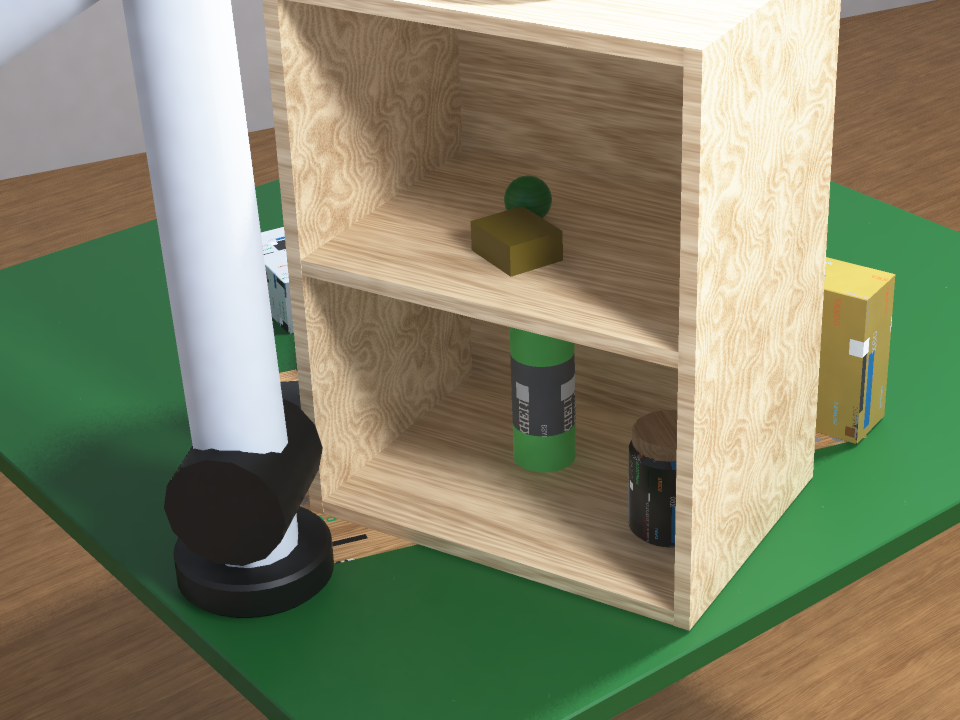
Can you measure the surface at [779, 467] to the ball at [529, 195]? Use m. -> 0.3 m
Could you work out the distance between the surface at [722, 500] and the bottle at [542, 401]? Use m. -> 0.2 m
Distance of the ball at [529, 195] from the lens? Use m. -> 1.7 m
